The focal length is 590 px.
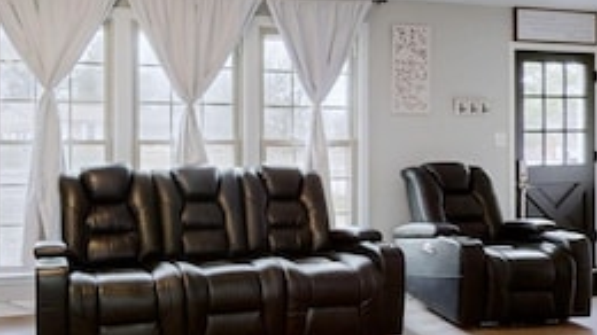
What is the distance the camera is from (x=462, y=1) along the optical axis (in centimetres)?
535

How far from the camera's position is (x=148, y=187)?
3.71 meters

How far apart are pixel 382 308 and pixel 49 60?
8.97 feet

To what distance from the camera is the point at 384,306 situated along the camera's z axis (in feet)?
12.3

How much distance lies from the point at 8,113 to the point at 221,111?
5.32 feet

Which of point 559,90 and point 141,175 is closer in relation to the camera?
point 141,175

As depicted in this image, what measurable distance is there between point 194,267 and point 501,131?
3.37 meters

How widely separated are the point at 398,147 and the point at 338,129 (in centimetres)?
55

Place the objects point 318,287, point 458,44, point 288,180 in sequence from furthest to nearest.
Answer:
point 458,44, point 288,180, point 318,287

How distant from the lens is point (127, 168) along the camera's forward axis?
3.73m

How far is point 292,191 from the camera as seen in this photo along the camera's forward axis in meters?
4.15

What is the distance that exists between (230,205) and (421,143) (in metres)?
2.09

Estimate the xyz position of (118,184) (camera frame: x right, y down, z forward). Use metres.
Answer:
(-1.17, 0.11, 3.62)

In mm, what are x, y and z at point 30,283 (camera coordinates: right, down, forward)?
(-1931, 833, 3969)

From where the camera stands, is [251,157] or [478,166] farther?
[478,166]

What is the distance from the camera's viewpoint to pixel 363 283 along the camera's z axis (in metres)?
3.67

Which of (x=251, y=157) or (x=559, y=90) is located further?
(x=559, y=90)

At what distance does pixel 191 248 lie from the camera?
3.72 metres

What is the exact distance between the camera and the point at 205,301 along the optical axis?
10.7 feet

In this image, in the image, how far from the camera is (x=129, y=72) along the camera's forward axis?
13.8 feet

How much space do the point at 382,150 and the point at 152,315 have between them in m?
2.67

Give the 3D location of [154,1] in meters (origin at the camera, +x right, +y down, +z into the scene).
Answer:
(-1.08, -1.24, 4.18)

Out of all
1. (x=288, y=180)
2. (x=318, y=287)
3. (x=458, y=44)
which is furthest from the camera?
(x=458, y=44)
